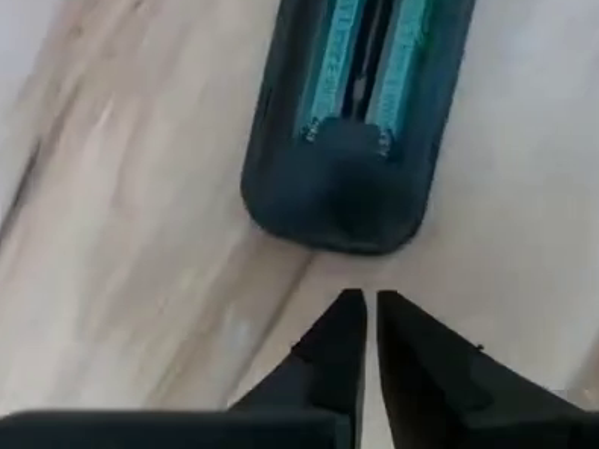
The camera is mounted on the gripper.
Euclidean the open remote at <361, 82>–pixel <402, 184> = 1.0 inches
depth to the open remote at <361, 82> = 4.6 inches
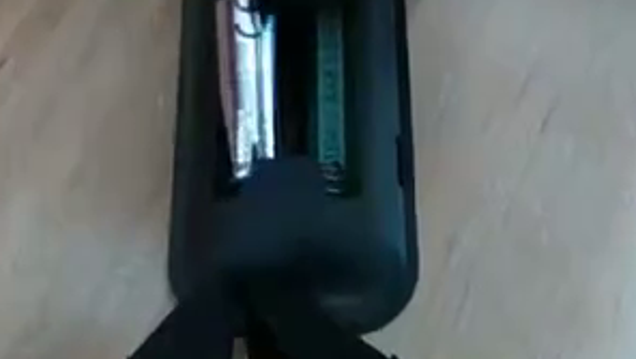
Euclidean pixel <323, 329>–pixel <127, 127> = 2.5 inches
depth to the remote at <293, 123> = 4.7 inches
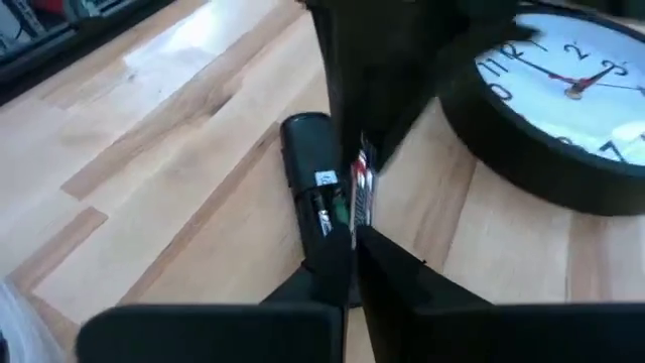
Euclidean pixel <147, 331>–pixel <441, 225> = 7.9 inches
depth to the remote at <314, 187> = 7.7 inches
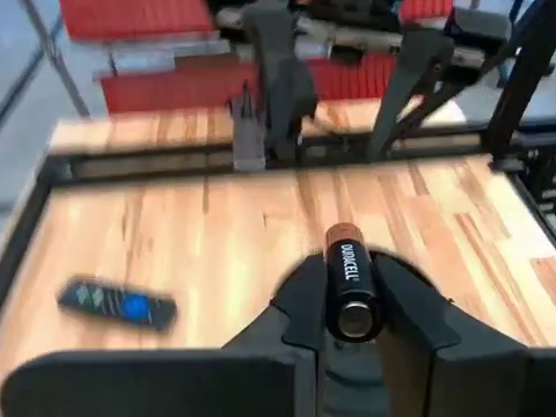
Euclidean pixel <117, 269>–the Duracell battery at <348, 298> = 19.6 inches
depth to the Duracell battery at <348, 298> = 3.2 inches
